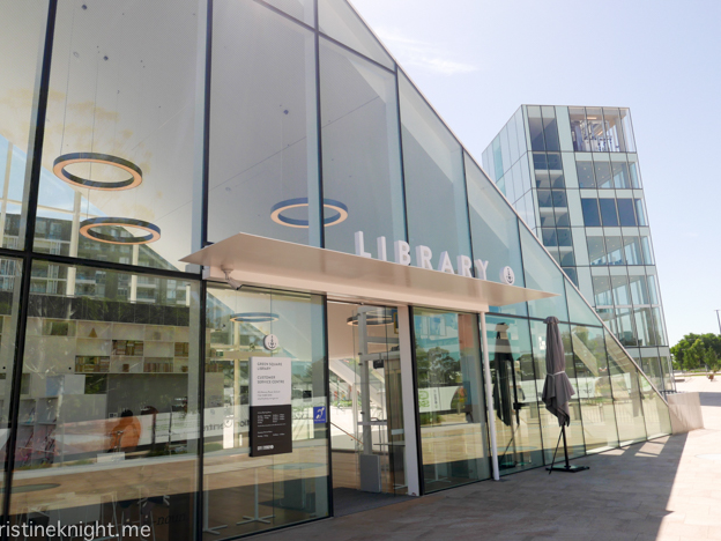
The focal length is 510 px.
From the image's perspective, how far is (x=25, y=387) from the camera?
434 centimetres

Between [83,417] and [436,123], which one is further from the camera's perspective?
[436,123]

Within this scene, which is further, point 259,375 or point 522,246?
point 522,246

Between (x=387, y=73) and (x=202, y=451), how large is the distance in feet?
22.8

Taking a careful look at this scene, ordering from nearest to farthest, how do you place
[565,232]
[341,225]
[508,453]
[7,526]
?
[7,526]
[341,225]
[508,453]
[565,232]

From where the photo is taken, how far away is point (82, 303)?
4.80 metres

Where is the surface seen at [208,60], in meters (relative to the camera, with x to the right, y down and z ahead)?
(-1.89, -2.61, 6.37)

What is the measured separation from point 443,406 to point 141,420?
5.31 metres

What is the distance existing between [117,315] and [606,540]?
5518mm

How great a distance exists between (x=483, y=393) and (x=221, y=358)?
5582 mm

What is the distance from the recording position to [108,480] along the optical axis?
4.72 m

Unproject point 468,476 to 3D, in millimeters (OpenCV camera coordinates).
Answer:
(1880, 3593, 8984)

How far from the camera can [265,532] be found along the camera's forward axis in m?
5.90

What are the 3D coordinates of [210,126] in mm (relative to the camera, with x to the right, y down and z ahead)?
(-1810, -1738, 6183)

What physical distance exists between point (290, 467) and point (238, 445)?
0.83 meters

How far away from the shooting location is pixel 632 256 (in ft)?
107

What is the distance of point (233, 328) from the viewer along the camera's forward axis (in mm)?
5977

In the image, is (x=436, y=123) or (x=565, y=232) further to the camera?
(x=565, y=232)

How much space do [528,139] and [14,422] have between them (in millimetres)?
35400

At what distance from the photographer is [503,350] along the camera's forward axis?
1020 centimetres

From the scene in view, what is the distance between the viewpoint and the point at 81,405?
15.3 ft

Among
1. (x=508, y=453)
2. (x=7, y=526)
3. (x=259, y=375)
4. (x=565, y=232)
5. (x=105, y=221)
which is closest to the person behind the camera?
(x=7, y=526)

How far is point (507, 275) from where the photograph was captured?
33.5 ft
